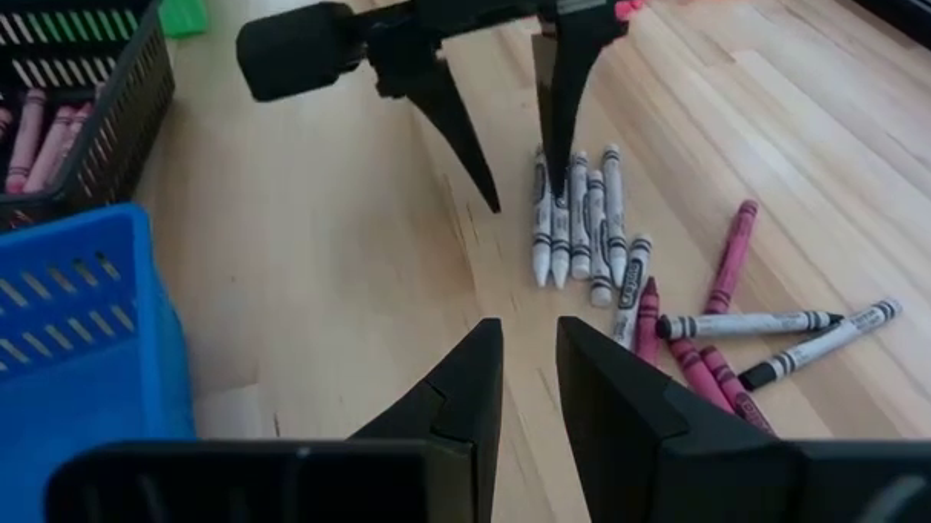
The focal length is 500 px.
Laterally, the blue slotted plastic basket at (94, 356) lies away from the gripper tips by 6.4 inches left.
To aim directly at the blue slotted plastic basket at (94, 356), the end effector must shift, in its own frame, down.
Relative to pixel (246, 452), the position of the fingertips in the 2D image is higher.
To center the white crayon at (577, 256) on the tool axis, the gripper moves 1.2 inches right and 1.1 inches down.
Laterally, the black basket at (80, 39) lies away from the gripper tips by 9.2 inches left.
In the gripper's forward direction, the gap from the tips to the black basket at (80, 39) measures 7.8 inches.
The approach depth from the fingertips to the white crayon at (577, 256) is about 4.5 inches.
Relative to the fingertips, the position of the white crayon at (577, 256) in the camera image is higher.
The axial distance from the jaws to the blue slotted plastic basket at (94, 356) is 2.7 inches.
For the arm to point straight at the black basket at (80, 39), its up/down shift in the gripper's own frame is 2.7 inches up.
